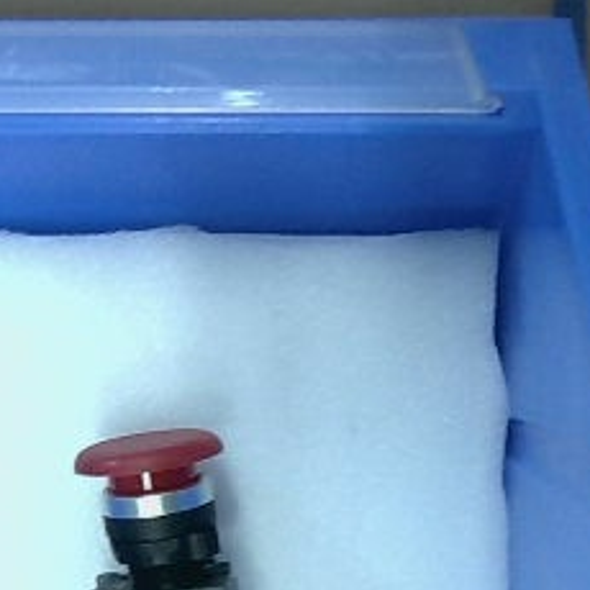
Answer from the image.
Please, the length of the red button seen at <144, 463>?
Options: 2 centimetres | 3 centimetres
3 centimetres
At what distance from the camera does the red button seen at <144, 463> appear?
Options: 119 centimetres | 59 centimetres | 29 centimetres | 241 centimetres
29 centimetres
